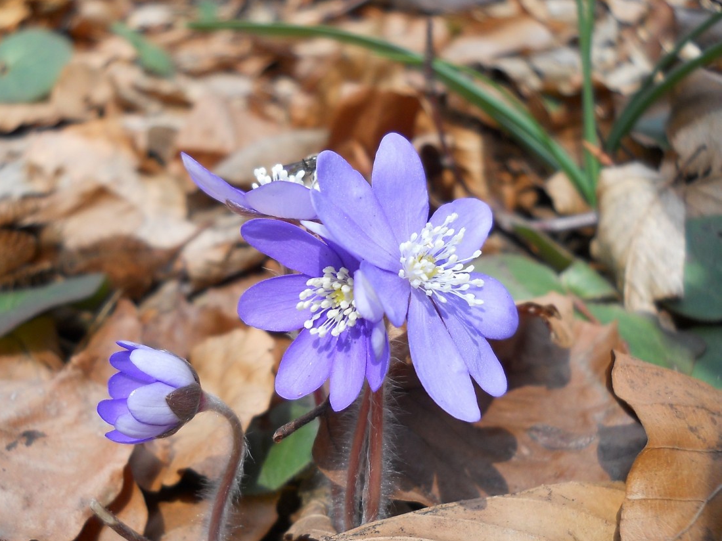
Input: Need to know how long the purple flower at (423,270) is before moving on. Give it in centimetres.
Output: 3 centimeters
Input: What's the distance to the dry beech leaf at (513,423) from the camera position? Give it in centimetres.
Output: 11 centimeters
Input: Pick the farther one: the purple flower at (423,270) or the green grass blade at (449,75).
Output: the green grass blade
